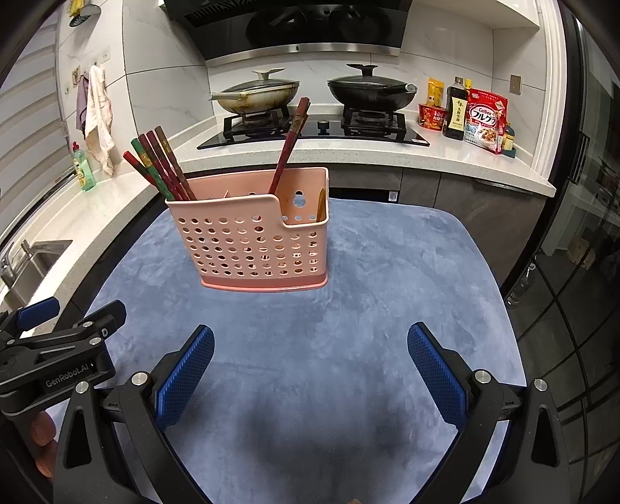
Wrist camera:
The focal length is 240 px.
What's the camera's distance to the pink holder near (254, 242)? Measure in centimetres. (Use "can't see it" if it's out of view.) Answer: 26.6 cm
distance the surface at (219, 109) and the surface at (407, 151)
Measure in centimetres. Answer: 98.4 cm
